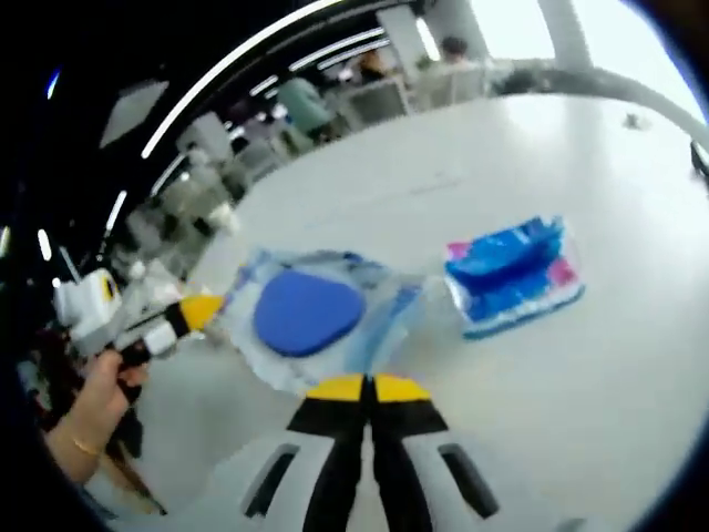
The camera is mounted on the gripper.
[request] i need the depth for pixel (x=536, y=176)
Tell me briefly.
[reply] Roughly 26.5 cm from the viewpoint.
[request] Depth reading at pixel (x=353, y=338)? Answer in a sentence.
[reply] I'd say 14.2 cm.
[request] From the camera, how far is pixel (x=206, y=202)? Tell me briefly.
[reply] 295.2 cm from the camera.
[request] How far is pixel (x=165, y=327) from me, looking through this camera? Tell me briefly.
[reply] About 15.1 cm from the camera.
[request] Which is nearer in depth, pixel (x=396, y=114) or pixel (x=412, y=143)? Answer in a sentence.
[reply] The nearer one is pixel (x=412, y=143).
